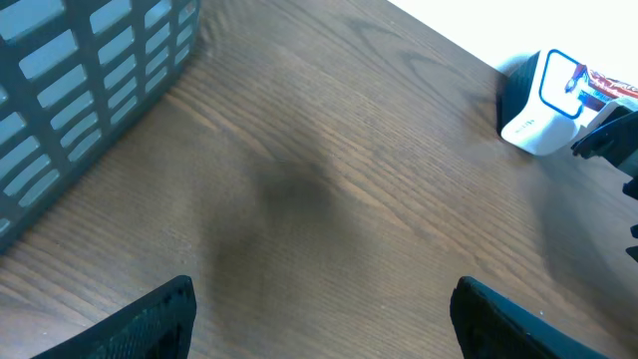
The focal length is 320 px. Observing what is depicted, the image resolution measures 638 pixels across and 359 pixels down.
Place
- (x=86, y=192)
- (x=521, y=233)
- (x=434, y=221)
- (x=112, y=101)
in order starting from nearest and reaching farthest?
(x=112, y=101)
(x=86, y=192)
(x=434, y=221)
(x=521, y=233)

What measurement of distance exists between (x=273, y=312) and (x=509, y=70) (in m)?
0.513

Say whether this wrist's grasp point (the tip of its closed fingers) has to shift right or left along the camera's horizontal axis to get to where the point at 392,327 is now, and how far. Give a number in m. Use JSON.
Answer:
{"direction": "right", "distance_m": 0.064}

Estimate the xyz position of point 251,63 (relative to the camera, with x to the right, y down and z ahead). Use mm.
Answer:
(-77, -128, 355)

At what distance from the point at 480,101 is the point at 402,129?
167mm

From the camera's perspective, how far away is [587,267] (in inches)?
16.05

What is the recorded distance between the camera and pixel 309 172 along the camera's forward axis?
12.80 inches

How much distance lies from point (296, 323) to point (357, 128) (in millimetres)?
215

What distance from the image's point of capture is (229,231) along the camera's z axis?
275 millimetres

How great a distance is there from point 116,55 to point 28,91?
5.3 cm

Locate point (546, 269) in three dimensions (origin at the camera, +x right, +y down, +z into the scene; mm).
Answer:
(269, 108, 383)

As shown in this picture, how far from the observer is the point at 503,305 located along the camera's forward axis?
7.2cm

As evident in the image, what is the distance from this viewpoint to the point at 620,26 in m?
0.424

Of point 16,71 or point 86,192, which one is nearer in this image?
point 16,71

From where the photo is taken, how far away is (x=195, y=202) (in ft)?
0.901

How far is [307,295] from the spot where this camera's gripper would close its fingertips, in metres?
0.192

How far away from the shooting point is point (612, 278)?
16.38 inches

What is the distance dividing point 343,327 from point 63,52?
261 millimetres

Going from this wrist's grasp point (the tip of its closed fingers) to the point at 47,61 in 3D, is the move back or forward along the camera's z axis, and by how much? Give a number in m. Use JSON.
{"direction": "forward", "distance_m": 0.041}

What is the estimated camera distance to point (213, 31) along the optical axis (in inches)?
14.02

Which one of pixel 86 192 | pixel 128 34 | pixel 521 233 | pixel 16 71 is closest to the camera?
pixel 16 71

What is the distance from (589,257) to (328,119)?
1.264ft

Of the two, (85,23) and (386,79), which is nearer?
(85,23)

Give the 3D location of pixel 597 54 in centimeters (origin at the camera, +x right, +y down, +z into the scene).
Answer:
(39.4, -17.9, 45.7)

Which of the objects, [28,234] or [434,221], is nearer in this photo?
[28,234]

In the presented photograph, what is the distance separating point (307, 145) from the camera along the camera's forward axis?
13.27 inches

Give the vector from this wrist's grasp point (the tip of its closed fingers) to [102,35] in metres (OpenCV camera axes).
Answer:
(-0.107, -0.105, 0.062)
